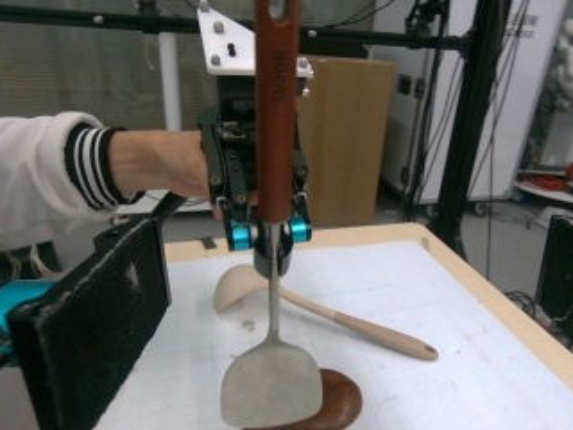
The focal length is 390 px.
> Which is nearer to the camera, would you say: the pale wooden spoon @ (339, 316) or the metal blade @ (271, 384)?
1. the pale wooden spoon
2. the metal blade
2.
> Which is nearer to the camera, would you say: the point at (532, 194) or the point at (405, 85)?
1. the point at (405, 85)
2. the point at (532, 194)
1.
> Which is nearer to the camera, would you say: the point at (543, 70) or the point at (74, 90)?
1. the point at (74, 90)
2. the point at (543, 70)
2.
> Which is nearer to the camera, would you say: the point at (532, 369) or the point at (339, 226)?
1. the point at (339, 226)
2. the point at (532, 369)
2.
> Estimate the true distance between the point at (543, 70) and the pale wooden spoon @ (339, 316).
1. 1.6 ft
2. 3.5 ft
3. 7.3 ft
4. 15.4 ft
3.
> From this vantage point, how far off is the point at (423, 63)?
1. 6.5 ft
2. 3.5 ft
1.
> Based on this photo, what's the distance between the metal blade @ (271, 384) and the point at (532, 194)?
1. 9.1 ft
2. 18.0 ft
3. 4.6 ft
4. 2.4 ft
1.
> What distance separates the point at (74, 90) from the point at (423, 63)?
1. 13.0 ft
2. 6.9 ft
2.
